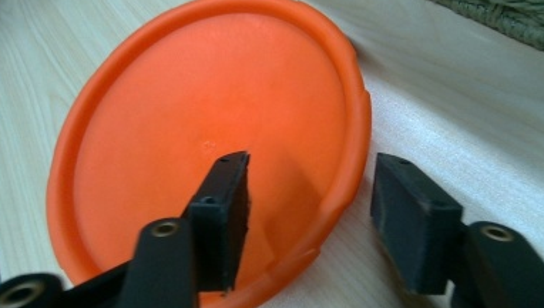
Between the spot at pixel <83, 161> and the spot at pixel <249, 174>, the one that comes first in depth is the spot at pixel <249, 174>.
Seen from the camera, of the spot at pixel <269, 39> and the spot at pixel <443, 210> the further one is the spot at pixel <269, 39>.
The straight-line distance between the spot at pixel <443, 210> and the spot at pixel <164, 257> is 5.7 centimetres.
Of the spot at pixel <343, 96> and the spot at pixel <83, 140>, the camera is farther from the spot at pixel <83, 140>.
The spot at pixel <164, 257> appears at a camera distance of 5.9 centimetres.
